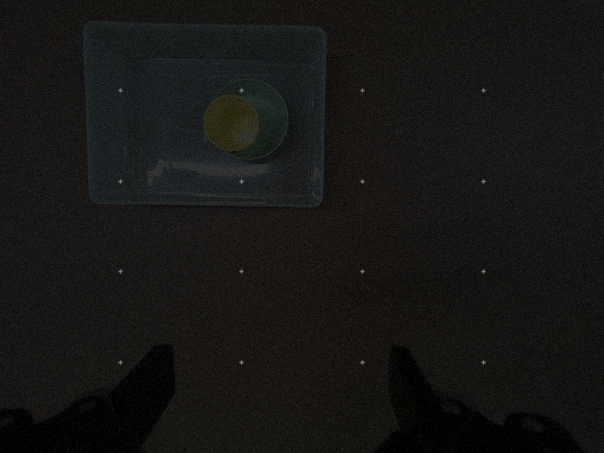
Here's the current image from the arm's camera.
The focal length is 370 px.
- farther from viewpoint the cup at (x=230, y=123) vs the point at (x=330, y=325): point at (x=330, y=325)
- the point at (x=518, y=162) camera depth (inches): 23.8
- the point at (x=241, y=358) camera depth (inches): 24.4
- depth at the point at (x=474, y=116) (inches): 23.4
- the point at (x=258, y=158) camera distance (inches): 21.9
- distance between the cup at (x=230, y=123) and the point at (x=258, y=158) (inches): 2.5
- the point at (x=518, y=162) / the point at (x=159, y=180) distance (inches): 23.3
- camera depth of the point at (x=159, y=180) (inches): 23.3
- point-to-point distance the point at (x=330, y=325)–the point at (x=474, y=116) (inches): 16.5
